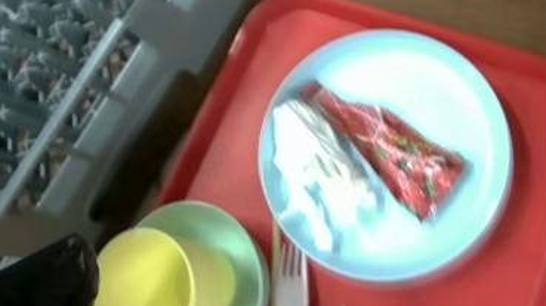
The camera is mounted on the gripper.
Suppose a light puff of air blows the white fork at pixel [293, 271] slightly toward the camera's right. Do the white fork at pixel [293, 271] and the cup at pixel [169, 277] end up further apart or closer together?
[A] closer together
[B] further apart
B

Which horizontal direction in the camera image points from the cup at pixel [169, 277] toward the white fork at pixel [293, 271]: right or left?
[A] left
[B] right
B

